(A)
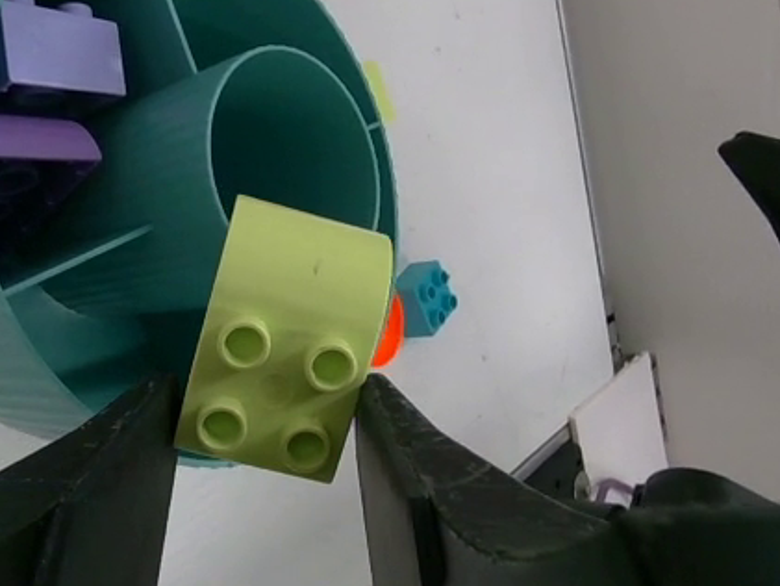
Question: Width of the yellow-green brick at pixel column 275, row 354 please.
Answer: About 0.032 m

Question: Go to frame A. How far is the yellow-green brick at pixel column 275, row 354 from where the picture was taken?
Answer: About 0.134 m

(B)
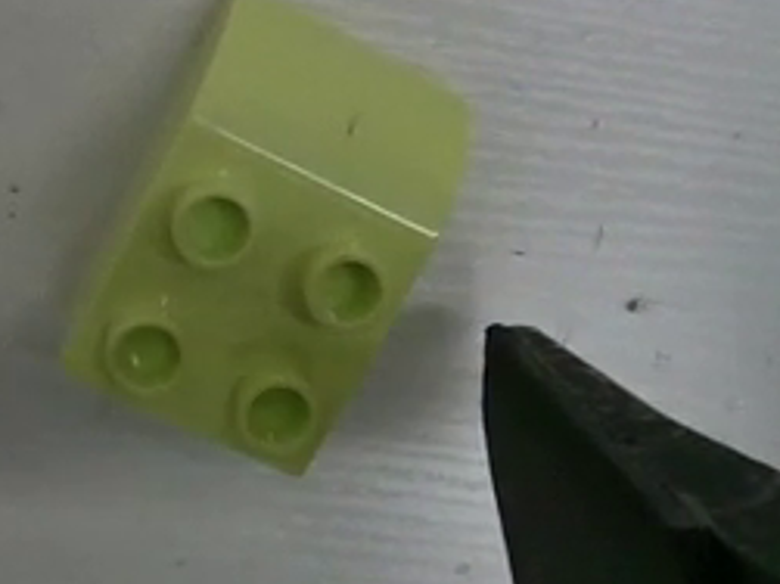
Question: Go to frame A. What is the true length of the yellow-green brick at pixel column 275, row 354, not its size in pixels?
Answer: About 0.049 m

